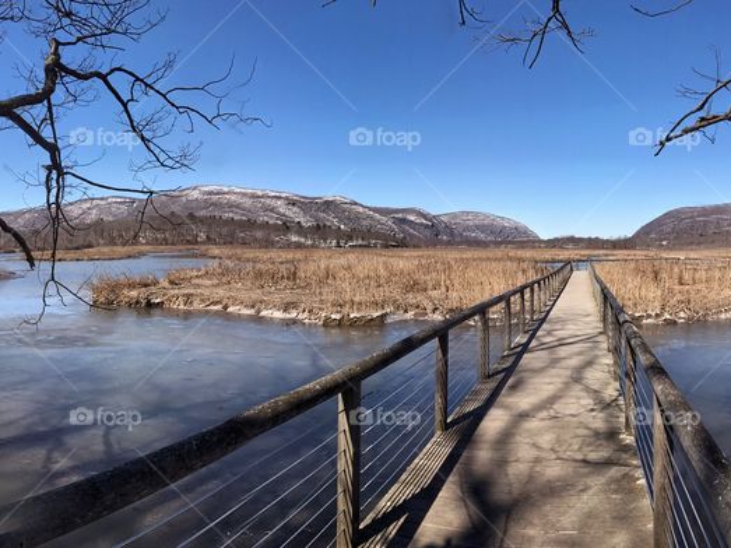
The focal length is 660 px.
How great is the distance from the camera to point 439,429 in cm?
526

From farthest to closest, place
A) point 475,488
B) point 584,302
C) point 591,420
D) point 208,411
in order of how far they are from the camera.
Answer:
point 584,302
point 208,411
point 591,420
point 475,488

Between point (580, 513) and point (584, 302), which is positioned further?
point (584, 302)

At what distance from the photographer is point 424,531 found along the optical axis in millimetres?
3519

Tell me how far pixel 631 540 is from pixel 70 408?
8.41m

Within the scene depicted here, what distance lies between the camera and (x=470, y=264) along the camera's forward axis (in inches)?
1207

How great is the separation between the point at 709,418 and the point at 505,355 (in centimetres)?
269

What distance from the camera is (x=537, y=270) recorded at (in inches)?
1178

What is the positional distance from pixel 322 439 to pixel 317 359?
16.7ft

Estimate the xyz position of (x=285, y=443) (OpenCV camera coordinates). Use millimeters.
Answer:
(-962, 2051, 7942)

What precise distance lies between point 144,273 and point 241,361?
25264 millimetres

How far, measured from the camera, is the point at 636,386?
5.15m

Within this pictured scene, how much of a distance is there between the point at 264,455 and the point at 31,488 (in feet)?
7.89

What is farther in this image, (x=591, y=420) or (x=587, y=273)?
(x=587, y=273)

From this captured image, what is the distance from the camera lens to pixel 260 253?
65.9 m

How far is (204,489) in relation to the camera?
6.54 meters

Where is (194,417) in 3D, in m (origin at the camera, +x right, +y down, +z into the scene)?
(-2.36, 1.99, 9.11)

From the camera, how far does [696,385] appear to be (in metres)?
10.6

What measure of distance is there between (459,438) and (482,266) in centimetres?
2421

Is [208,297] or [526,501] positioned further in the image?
[208,297]

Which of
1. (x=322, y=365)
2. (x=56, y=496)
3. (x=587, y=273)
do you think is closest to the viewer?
(x=56, y=496)

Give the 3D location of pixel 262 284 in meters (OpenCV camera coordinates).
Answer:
(-4.44, 0.46, 28.22)

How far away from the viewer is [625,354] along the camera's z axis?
5.70 meters
